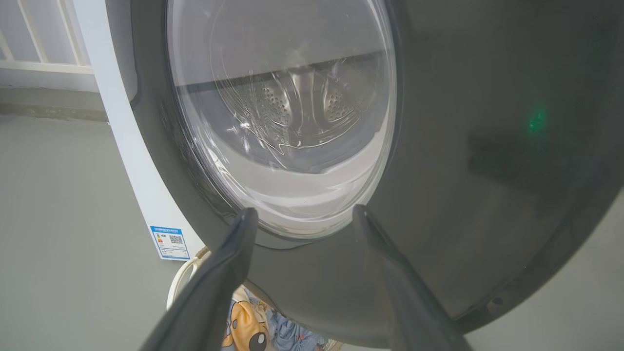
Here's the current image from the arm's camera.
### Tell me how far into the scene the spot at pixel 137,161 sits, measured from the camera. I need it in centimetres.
The depth is 39.1 centimetres.

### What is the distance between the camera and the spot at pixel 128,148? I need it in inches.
About 14.8 inches from the camera.

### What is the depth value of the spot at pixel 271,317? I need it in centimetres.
Its depth is about 41.0 centimetres.

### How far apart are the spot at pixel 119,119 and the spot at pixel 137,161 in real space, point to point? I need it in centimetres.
Just about 7.4 centimetres.

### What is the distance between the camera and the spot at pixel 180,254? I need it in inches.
Its depth is about 19.5 inches.

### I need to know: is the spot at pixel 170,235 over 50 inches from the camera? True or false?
False

